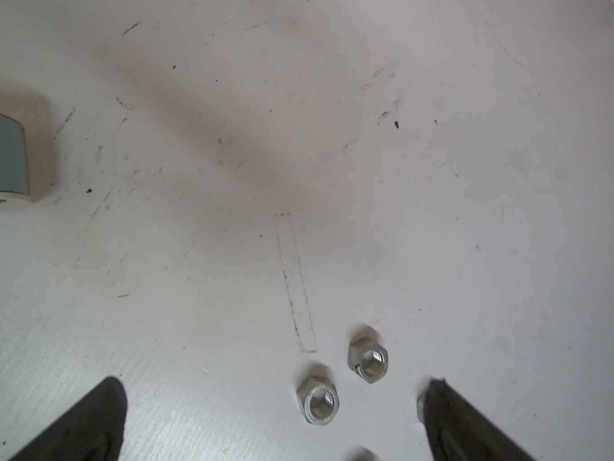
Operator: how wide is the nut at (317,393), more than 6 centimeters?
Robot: Nope.
